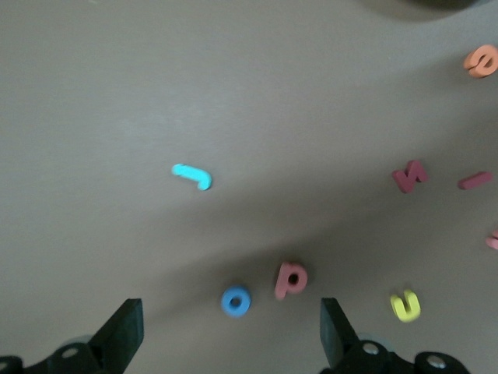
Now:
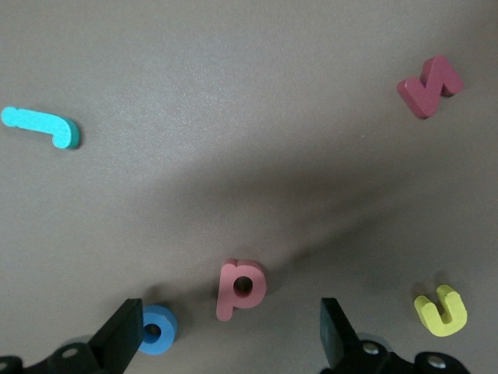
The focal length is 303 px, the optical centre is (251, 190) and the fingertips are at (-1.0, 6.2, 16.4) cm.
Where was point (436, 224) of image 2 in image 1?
[406, 252]
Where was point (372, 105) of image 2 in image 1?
[376, 181]
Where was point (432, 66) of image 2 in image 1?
[411, 165]
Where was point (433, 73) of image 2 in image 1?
[412, 169]
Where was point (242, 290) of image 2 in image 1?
[292, 281]
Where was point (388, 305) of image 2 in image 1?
[375, 299]
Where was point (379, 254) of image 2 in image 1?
[372, 267]
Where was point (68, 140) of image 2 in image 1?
[206, 185]
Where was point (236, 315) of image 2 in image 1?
[287, 296]
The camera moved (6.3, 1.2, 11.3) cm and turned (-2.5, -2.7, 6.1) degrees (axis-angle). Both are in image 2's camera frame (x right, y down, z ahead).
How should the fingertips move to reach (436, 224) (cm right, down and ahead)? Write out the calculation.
In image 1: (406, 252)
Lens distortion: small
With the camera's turn undone = (406, 252) rotated by (2.5, 2.7, -6.1) degrees = (428, 222)
Parallax in x = 428 − 436 = -8 px, too small to triangulate
Estimated depth ≈ 16.7 cm
Right of the camera = (x − centre x) × depth / focal length = (436 − 251) × 16.7 / 303 = 10.2 cm
Down from the camera = (y − centre y) × depth / focal length = (224 − 190) × 16.7 / 303 = 1.9 cm
Offset = (right, down, depth) − fingertips = (10.2, 1.9, 16.7) − (-1.0, 6.2, 16.4) = (11.2, -4.3, 0.3) cm
Between the fingers? no
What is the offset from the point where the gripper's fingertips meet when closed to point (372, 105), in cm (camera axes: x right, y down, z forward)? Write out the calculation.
In image 1: (376, 181)
Lens distortion: small
With the camera's turn undone = (376, 181) rotated by (2.5, 2.7, -6.1) degrees = (391, 153)
Parallax in y = 153 − 105 = 48 px
Pixels from centre = 153 − 190 = -37 px
Depth = (focal length × move down − pixels from centre × move ahead) / parallax = (303 × 1.2 − (-37) × 11.3) / 48 = (363.6 − (-418.1)) / 48 = 781.7 / 48 = 16.3 cm
Right of the camera = (x − centre x) × depth / focal length = (372 − 251) × 16.3 / 303 = 6.5 cm
Down from the camera = (y − centre y) × depth / focal length = (105 − 190) × 16.3 / 303 = -4.6 cm
Offset = (right, down, depth) − fingertips = (6.5, -4.6, 16.3) − (-1.0, 6.2, 16.4) = (7.5, -10.8, -0.1) cm
Between the fingers? no
